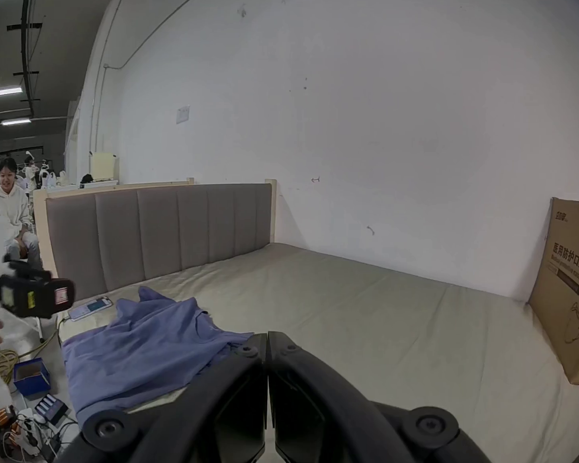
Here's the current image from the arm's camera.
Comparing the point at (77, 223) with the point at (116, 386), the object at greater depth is the point at (77, 223).
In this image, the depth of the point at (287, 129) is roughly 1.26 m.
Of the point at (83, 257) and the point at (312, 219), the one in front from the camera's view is the point at (83, 257).
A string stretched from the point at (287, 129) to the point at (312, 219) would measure 0.56 m.
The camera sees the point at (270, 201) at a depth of 1.33 m.
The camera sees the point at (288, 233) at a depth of 1.38 m.
